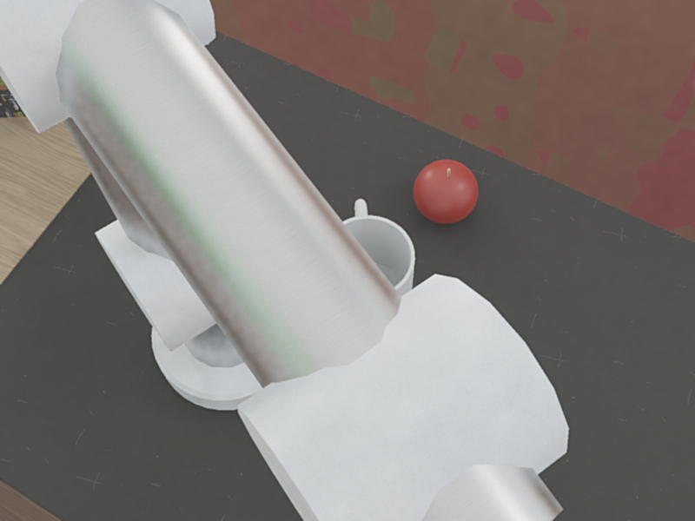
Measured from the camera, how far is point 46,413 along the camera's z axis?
775 millimetres

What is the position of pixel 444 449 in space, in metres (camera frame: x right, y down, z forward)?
(0.040, 0.079, 0.349)

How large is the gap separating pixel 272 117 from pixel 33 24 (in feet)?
1.679

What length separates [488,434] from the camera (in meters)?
0.354

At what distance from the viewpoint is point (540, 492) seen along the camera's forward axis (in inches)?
14.39

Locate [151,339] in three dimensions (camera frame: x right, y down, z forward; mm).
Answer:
(-188, 76, 807)

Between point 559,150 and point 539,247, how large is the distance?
1.772 ft

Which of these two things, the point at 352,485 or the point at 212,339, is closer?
the point at 352,485

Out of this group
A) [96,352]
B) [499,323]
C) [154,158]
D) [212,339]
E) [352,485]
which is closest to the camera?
[352,485]

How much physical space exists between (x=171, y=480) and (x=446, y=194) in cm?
36.7

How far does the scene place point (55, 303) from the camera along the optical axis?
828 mm

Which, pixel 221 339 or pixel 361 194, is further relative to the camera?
pixel 361 194

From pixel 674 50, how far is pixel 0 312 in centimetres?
85.3

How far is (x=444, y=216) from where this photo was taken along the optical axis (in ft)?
2.702

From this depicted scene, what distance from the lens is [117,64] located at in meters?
0.419

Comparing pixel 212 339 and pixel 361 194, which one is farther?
pixel 361 194

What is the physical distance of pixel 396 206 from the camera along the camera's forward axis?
87.0 cm

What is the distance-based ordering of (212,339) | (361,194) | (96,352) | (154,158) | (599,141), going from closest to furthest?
1. (154,158)
2. (212,339)
3. (96,352)
4. (361,194)
5. (599,141)

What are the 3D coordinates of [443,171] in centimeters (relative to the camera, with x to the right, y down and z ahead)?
(9.4, -8.7, 81.9)

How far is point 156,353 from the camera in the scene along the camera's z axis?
30.07 inches

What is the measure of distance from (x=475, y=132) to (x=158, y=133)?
106.4cm

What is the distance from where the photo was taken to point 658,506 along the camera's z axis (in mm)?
722

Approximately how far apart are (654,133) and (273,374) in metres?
0.969
